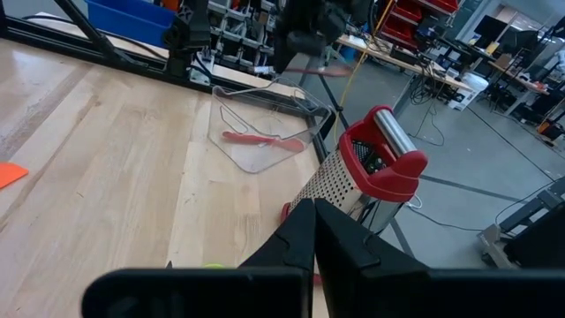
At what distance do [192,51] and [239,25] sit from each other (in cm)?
180.6

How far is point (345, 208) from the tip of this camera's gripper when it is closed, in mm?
265

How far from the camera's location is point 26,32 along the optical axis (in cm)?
62.1

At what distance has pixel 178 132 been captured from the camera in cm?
58.6

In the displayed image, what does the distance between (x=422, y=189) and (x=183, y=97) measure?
97.46 inches

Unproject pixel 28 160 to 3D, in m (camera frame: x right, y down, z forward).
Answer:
(-0.373, -0.001, 0.417)

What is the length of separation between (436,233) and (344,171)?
2182mm

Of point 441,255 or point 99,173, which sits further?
point 441,255

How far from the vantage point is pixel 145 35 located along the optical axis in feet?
6.893

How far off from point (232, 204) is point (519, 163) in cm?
513.2

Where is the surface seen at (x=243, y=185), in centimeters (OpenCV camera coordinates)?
(-7.5, 4.5, 54.1)

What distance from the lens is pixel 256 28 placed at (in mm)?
2373

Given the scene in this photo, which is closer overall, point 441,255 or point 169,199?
point 169,199

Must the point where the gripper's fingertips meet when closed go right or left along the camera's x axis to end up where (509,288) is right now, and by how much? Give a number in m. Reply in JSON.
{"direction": "right", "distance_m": 0.017}

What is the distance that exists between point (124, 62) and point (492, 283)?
78.5cm

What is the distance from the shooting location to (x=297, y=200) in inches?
18.82

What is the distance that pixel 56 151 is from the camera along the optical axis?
445 mm

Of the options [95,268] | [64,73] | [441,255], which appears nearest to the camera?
[95,268]

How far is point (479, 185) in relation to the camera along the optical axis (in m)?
3.131

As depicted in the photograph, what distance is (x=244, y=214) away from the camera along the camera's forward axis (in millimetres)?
490

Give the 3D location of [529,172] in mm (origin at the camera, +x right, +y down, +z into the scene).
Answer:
(3492, 167, 4037)

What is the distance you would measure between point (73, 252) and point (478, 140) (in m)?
5.166

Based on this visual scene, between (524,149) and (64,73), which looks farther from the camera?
(524,149)

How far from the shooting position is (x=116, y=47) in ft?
2.222

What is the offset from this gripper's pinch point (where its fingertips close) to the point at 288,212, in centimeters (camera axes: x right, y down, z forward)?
(-0.2, 7.1, 39.0)

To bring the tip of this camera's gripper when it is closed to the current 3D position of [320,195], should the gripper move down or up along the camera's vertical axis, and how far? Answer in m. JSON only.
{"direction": "down", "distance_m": 0.031}

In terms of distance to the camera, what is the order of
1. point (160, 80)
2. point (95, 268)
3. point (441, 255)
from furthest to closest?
point (441, 255), point (160, 80), point (95, 268)
